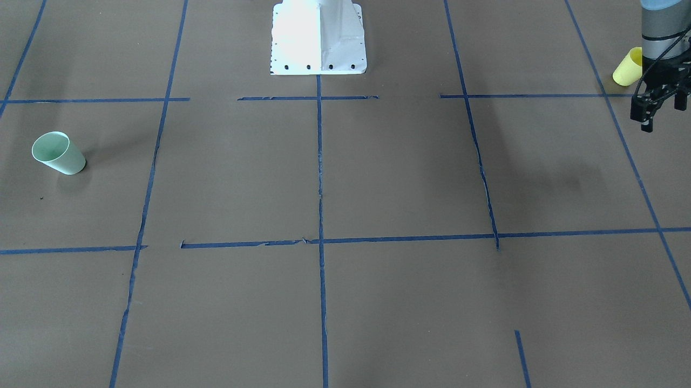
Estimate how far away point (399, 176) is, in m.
0.92
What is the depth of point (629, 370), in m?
0.76
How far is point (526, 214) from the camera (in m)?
0.88
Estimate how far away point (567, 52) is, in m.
1.11
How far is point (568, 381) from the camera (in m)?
0.74
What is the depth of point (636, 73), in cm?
100.9
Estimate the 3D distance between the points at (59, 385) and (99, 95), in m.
0.69
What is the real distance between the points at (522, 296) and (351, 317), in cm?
37.6
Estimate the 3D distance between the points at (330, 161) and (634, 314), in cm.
74.9
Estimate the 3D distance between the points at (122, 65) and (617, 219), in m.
1.33
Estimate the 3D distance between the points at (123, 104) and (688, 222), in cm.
142.6
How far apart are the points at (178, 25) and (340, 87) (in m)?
0.51
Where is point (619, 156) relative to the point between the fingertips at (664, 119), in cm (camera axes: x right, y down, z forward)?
-0.7, 6.8, 12.9
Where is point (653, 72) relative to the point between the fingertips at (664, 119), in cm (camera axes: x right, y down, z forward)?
-9.3, -7.8, -8.3
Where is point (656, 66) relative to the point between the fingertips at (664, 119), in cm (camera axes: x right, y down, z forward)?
-10.2, -8.3, -10.2
